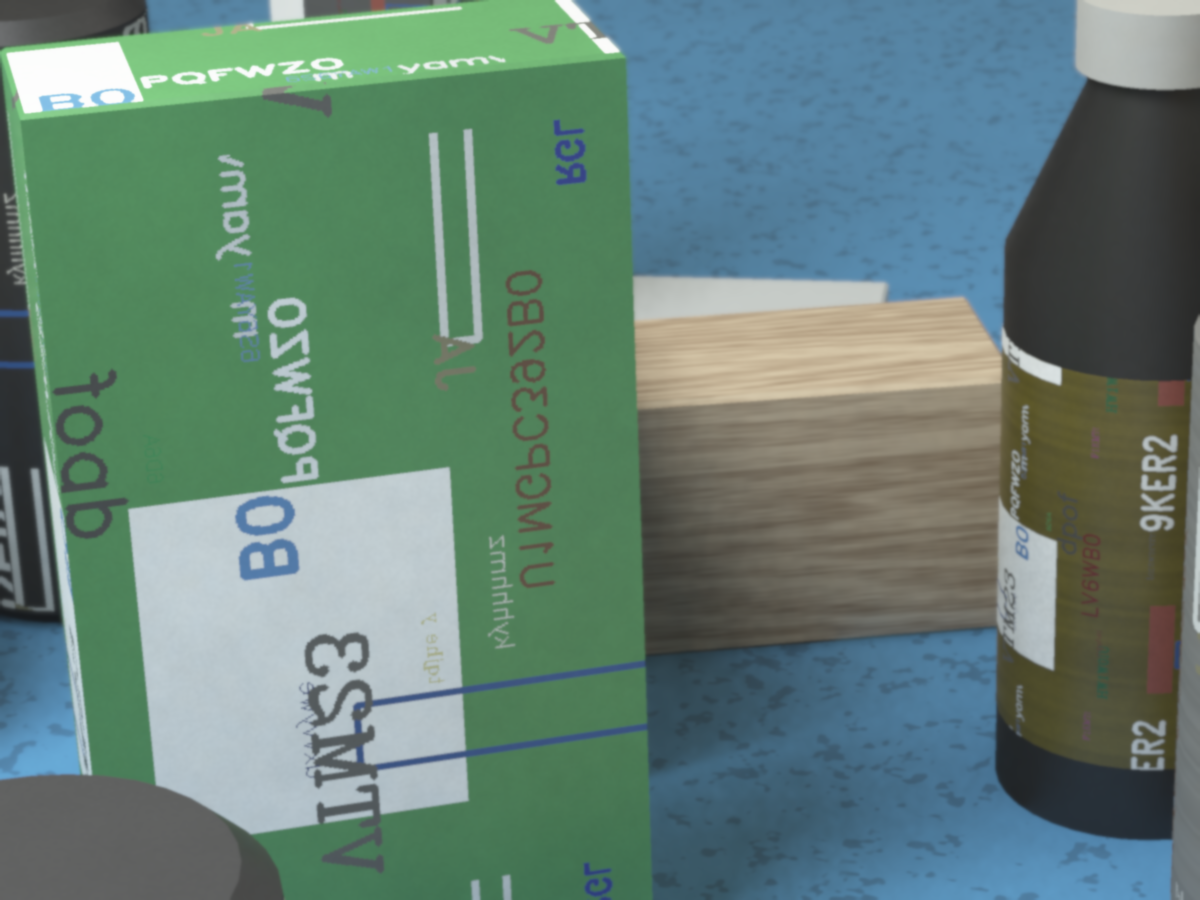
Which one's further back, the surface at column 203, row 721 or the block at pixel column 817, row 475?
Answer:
The block at pixel column 817, row 475
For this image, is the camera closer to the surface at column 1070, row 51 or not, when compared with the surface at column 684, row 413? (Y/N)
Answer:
N
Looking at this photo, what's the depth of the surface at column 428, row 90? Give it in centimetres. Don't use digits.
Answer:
Forty-eight centimetres
